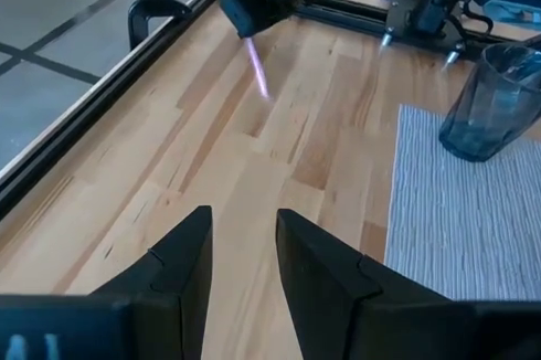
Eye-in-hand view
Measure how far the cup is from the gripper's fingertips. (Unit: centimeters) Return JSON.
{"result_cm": 38}
